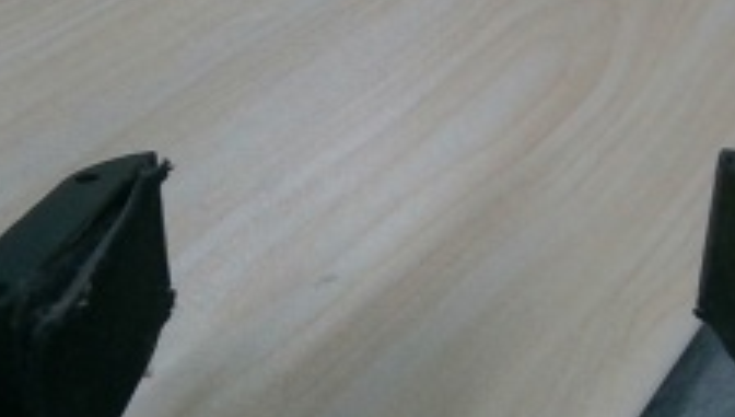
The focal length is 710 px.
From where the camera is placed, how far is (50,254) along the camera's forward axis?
0.071 meters

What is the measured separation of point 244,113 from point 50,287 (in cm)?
8.8

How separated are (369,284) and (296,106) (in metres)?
0.043

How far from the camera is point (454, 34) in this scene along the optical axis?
173 mm

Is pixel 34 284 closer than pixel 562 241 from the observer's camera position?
Yes

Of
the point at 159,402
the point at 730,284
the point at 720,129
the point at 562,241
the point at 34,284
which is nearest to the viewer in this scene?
the point at 34,284

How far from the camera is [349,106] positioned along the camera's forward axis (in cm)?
15.8

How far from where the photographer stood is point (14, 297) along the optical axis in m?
0.064

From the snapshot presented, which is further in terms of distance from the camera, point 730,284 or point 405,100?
point 405,100

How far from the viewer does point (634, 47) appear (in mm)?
182

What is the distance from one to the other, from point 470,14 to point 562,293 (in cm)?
7.5

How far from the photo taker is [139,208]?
87mm

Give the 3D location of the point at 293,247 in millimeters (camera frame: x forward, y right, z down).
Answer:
(141, -14, 7)

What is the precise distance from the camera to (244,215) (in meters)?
0.142

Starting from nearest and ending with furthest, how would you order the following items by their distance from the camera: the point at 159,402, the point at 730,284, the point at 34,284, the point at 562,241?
the point at 34,284 < the point at 730,284 < the point at 159,402 < the point at 562,241

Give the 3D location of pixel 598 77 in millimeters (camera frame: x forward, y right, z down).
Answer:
(175, 58, -33)

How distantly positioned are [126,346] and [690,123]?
0.144 metres

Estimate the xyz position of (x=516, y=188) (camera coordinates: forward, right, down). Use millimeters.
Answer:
(156, 33, -4)

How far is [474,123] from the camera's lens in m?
0.162

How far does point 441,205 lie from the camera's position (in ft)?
0.495

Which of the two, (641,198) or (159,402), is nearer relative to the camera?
(159,402)

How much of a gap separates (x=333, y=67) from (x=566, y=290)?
0.071 metres

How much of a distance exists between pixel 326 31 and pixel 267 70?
0.061 feet
